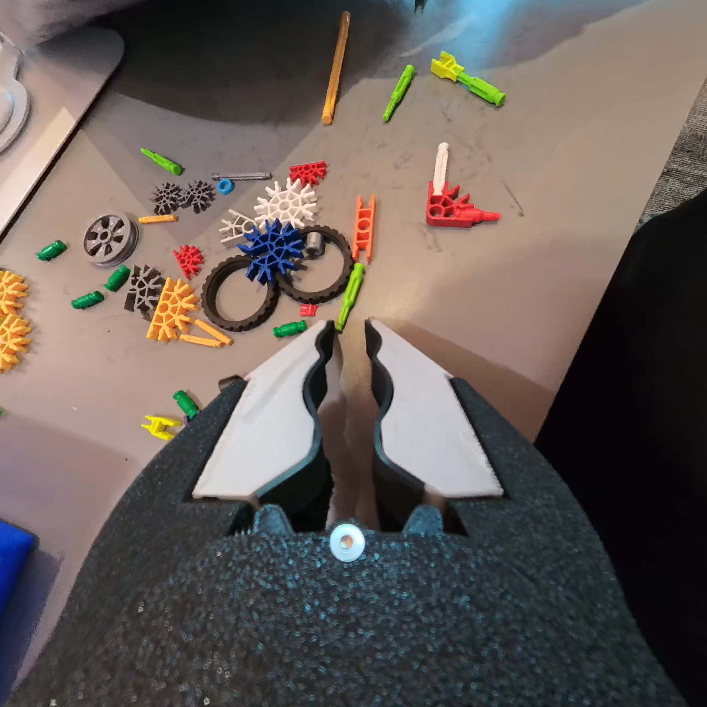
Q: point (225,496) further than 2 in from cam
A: yep
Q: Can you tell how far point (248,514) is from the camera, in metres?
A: The camera is 0.061 m from point (248,514).
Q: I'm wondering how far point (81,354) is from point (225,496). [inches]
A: Roughly 7.3 in.
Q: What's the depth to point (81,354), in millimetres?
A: 181 mm or so.
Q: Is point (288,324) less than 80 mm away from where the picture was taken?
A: nope
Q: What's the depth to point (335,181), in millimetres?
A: 178 mm from the camera.
